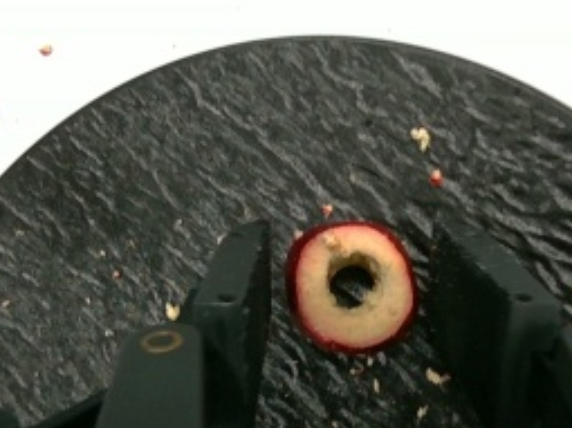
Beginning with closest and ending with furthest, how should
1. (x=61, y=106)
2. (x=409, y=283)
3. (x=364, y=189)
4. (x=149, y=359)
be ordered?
(x=149, y=359)
(x=409, y=283)
(x=364, y=189)
(x=61, y=106)

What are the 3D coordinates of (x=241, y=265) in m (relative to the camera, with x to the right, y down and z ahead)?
(-0.008, 0.009, 0.083)

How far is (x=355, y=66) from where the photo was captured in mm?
121

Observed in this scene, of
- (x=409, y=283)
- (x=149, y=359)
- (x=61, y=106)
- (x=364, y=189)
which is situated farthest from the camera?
(x=61, y=106)

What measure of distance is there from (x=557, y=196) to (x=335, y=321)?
2.25 inches

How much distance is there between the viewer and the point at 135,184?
0.440ft

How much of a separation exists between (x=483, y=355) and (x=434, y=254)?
0.132ft

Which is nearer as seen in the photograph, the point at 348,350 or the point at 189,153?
the point at 348,350

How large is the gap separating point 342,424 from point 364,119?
74 mm

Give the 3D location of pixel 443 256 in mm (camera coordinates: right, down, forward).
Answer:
(30, 8, 92)

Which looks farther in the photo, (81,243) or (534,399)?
(81,243)

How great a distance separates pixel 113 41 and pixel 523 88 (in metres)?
0.131

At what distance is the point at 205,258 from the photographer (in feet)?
0.426

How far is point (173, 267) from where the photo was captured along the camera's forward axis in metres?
0.131

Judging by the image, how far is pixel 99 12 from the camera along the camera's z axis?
173 millimetres

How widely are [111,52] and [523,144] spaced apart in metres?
0.133

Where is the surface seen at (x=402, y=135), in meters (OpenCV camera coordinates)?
(0.029, -0.019, 0.118)

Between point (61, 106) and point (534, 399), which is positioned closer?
point (534, 399)

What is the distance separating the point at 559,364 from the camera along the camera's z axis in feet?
0.204

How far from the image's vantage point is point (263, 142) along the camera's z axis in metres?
0.128

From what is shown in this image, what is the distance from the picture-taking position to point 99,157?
135 millimetres

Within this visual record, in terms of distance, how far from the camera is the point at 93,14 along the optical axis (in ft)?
0.569

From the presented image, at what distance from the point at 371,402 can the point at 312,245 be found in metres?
0.042
